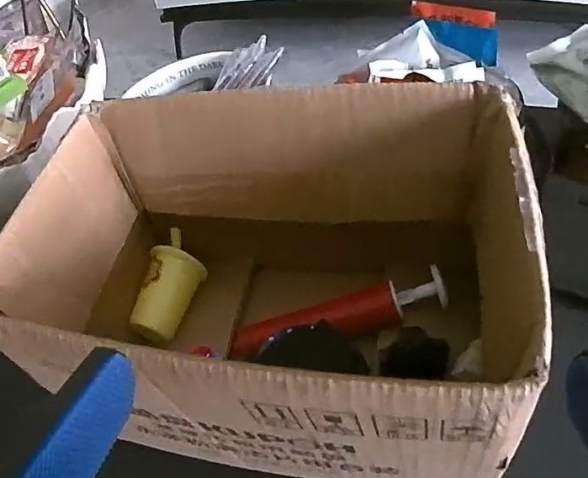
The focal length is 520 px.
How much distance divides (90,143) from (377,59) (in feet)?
0.66

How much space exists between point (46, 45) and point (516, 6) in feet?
3.64

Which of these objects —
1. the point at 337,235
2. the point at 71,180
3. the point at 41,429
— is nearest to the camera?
the point at 41,429

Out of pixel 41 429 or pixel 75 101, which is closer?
pixel 41 429

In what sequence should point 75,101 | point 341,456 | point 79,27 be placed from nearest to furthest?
point 341,456 → point 75,101 → point 79,27

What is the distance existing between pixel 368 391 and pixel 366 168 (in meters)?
0.14

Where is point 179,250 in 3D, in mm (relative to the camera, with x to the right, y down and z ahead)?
(-75, 8, 333)

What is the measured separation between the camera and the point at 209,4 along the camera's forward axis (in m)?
1.42

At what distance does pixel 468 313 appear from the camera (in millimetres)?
298

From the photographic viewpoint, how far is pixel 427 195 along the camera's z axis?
0.26m

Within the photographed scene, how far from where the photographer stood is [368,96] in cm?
23.6

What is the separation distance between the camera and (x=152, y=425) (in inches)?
9.20

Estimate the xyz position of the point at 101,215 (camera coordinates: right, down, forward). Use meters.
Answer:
(-0.114, -0.012, 0.290)

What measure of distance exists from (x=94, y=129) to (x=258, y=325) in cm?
15.2

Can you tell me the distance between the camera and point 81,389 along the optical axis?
9.4 cm

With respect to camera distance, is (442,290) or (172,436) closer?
(172,436)

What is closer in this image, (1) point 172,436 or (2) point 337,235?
(1) point 172,436

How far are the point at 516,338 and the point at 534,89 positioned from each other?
3.808 ft

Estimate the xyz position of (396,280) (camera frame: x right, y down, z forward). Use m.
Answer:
(0.064, 0.027, 0.322)

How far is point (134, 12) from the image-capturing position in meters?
2.10

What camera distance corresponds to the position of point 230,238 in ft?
1.12

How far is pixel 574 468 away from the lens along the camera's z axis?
9.13 inches

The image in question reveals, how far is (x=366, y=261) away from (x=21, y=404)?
27.7 cm
